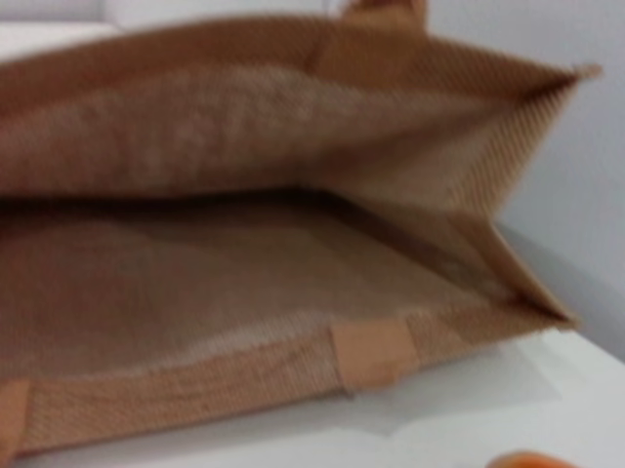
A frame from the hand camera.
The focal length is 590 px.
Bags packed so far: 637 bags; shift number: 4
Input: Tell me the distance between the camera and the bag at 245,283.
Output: Roughly 32.4 centimeters.
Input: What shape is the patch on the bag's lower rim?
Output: The patch is roughly square.
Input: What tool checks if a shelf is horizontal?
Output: A spirit level.
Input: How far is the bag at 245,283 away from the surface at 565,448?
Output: Roughly 17.6 centimeters.
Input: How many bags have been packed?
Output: 637 bags have been packed so far.
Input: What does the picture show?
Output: A blurry close-up looks into an open brown woven bag lying on a white surface, with a bit of something orange at the bottom edge.
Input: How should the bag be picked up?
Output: Grip its rim or a handle.
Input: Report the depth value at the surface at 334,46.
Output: Roughly 22.3 centimeters.
